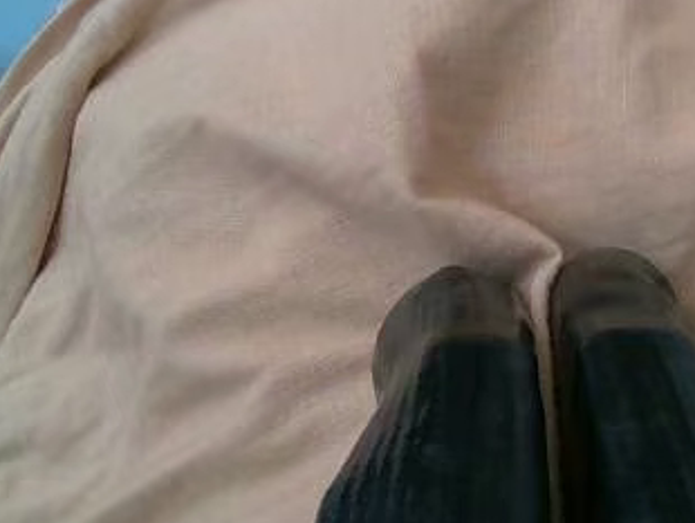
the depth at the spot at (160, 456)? 12.8 cm.
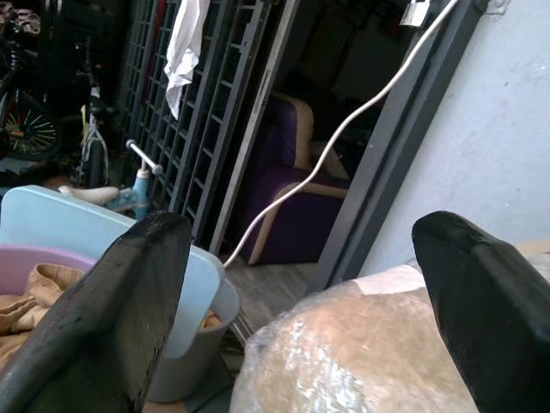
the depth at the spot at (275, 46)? 135.3 cm.
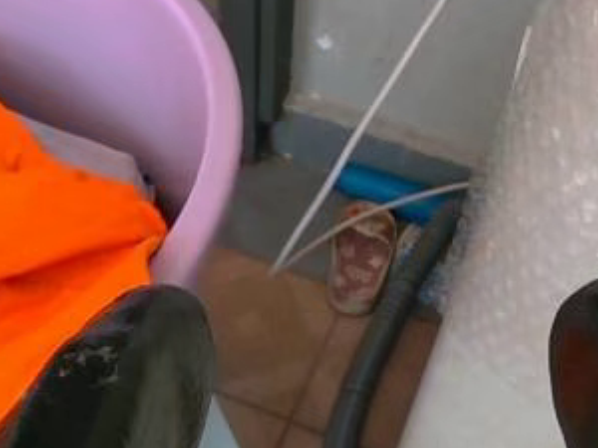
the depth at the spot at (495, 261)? 35.6 cm.
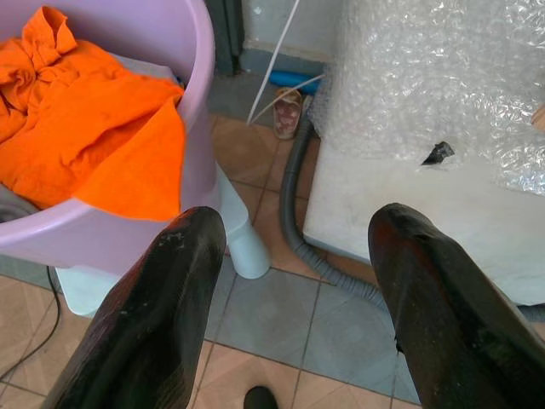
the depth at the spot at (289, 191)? 87.5 cm.
